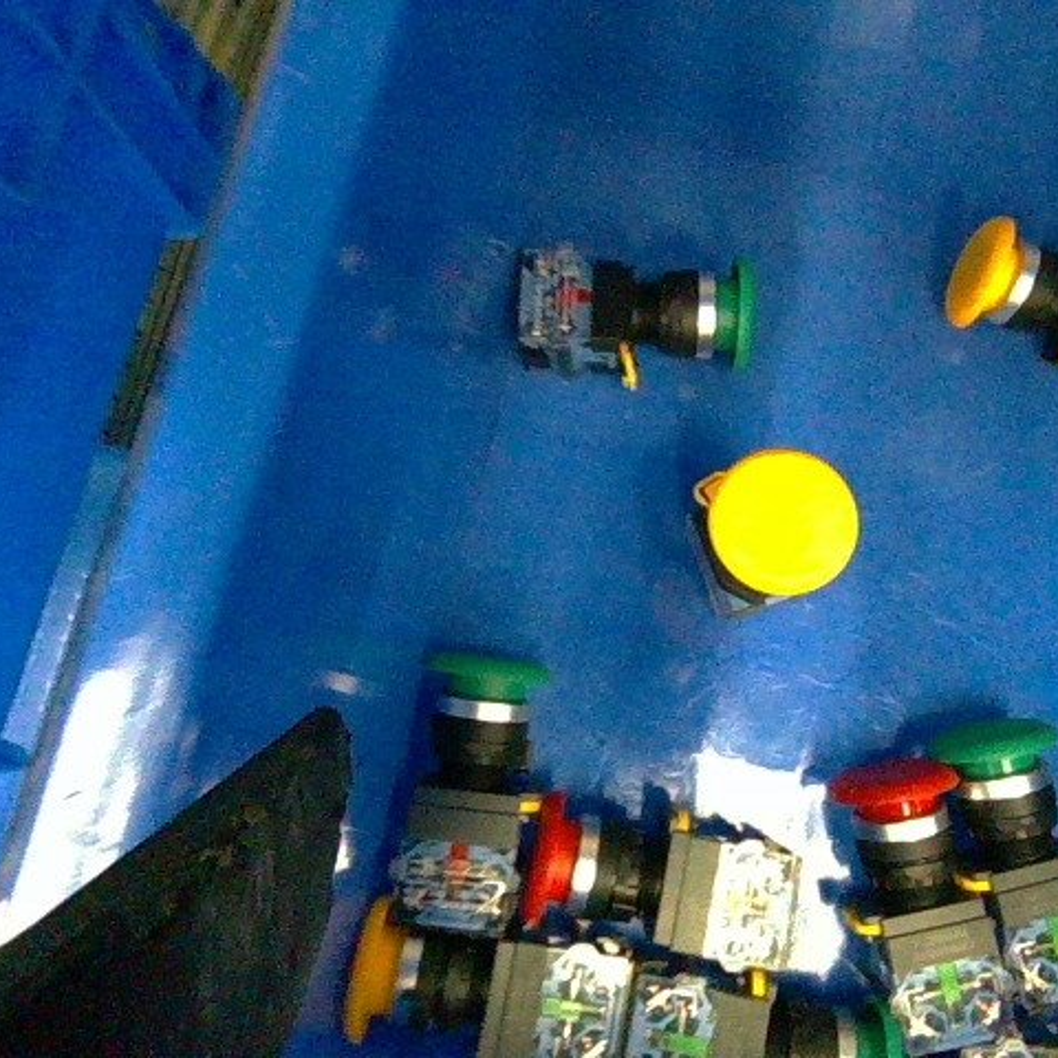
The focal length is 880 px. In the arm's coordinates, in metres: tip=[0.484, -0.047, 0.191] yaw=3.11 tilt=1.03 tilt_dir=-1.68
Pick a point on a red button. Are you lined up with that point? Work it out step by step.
Red button: pixel (893, 785)
Spot straight below the gripper: (561, 891)
Error right in the picture ≈ 0.087 m
Error up in the picture ≈ 0.027 m
Picture right, in the arm's axes = (cos(yaw), sin(yaw)) = (cos(3.11), sin(3.11)) = (-1.000, 0.032)
Picture up, in the arm's axes = (-sin(yaw), cos(yaw)) = (-0.032, -1.000)
Move = error right * picture right + error up * picture up = 0.087 * (-1.000, 0.032) + 0.027 * (-0.032, -1.000) = (-0.088, -0.024) m
New position = tip + move = (0.484, -0.047) + (-0.088, -0.024) = (0.396, -0.071) m
Length of the move = sqrt((-0.088)^2 + (-0.024)^2) = 0.091 m
Lined up (within 0.02 m)? 0.091 >= 0.02, so no
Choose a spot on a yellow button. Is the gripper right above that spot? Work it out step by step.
Yellow button: pixel (783, 525)
Spot straight below the gripper: (561, 891)
Error right in the picture ≈ 0.043 m
Error up in the picture ≈ 0.074 m
Picture right, in the arm's axes = (cos(yaw), sin(yaw)) = (cos(3.11), sin(3.11)) = (-1.000, 0.032)
Picture up, in the arm's axes = (-sin(yaw), cos(yaw)) = (-0.032, -1.000)
Move = error right * picture right + error up * picture up = 0.043 * (-1.000, 0.032) + 0.074 * (-0.032, -1.000) = (-0.045, -0.073) m
New position = tip + move = (0.484, -0.047) + (-0.045, -0.073) = (0.439, -0.120) m
Length of the move = sqrt((-0.045)^2 + (-0.073)^2) = 0.086 m
Lined up (within 0.02 m)? 0.086 >= 0.02, so no
